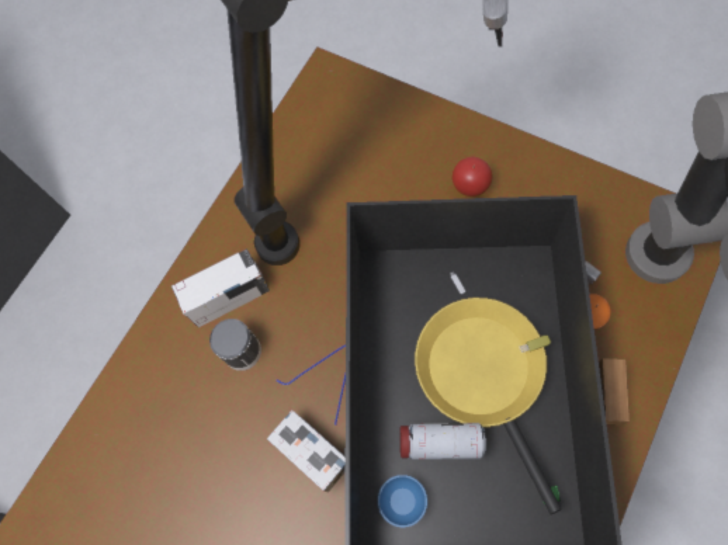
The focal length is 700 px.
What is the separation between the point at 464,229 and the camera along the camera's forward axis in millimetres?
1324

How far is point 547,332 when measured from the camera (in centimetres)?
134.2

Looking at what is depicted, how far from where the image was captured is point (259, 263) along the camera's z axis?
1.435 m

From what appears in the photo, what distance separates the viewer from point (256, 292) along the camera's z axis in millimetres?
1387

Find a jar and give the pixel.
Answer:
(442, 441)

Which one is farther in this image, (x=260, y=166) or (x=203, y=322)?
(x=203, y=322)

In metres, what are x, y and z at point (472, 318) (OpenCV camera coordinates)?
(0.212, 0.089, 1.358)

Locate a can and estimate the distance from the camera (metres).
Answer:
(235, 344), 1.265 metres

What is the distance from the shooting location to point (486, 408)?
51.08 inches

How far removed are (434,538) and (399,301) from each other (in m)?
0.439

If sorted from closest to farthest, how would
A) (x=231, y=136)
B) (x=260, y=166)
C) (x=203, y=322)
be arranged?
1. (x=260, y=166)
2. (x=203, y=322)
3. (x=231, y=136)

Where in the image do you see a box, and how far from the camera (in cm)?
(221, 288), 131.7 cm

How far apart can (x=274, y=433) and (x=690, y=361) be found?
1.502 m

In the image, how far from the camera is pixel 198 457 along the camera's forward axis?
1311mm

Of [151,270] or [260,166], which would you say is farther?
[151,270]

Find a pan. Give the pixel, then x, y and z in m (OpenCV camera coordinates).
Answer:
(484, 371), at (0.227, 0.187, 1.321)

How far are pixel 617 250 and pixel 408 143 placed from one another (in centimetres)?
49.0

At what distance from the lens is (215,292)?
1.315 metres

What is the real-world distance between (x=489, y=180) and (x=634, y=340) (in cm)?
41.8

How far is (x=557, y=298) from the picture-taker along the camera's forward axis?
135.9 cm

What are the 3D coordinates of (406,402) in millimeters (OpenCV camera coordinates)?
(81, 244, 1315)
